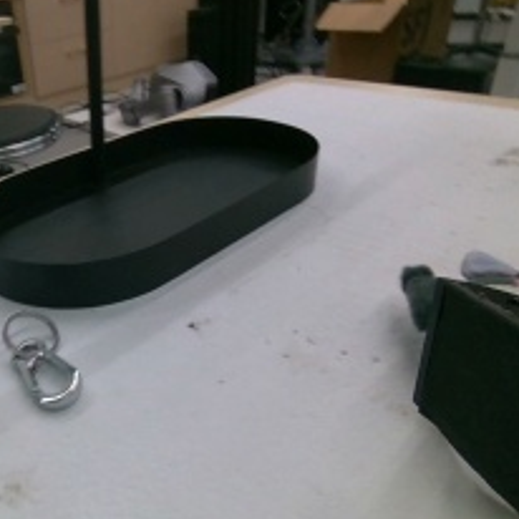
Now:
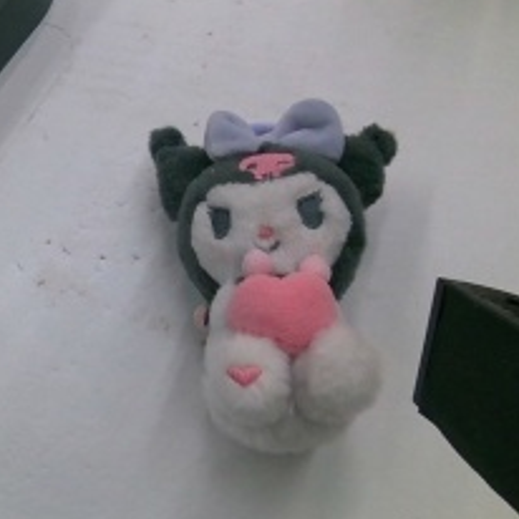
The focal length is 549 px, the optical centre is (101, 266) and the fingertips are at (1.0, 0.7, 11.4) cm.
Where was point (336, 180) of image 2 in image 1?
out of view
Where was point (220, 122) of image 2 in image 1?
[476, 255]
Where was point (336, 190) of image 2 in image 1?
out of view
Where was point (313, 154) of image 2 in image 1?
out of view
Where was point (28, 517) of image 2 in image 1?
[256, 515]
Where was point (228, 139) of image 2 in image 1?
[485, 264]
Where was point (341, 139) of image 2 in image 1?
out of view
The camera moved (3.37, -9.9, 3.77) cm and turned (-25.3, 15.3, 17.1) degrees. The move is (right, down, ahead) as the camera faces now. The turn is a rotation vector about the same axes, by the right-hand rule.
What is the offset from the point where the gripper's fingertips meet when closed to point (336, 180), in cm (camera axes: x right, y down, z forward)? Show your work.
Same point in image 1: out of view, so can't triangulate
Depth ≈ 17.3 cm
Right of the camera = (x - centre x) · depth / focal length = (336 - 101) · 17.3 / 549 = 7.4 cm
Down from the camera = (y - centre y) · depth / focal length = (180 - 266) · 17.3 / 549 = -2.7 cm
From the fingertips = (right, down, depth) - fingertips = (7.4, -2.7, 17.3) - (1.0, 0.7, 11.4) = (6.4, -3.4, 5.9) cm
Is that point where the fingertips would close? no
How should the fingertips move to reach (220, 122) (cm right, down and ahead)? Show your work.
Same point in image 1: (476, 255)
Lens distortion: small
With the camera's turn undone = (476, 255) rotated by (25.3, -15.3, -17.1) degrees = (273, -81)
Disparity in y = -81 - 122 = -203 px
Pixels from centre = -81 - 266 = -347 px
Depth = (focal length · move down - pixels from centre · move ahead) / disparity = (549 · (-9.9) - (-347) · 3.77) / (-203) = (-5435.1 - (-1308.19)) / (-203) = -4126.91 / (-203) = 20.3 cm
Right of the camera = (x - centre x) · depth / focal length = (220 - 101) · 20.3 / 549 = 4.4 cm
Down from the camera = (y - centre y) · depth / focal length = (122 - 266) · 20.3 / 549 = -5.3 cm
From the fingertips = (right, down, depth) - fingertips = (4.4, -5.3, 20.3) - (1.0, 0.7, 11.4) = (3.4, -6.0, 8.9) cm
Is that point where the fingertips would close? no
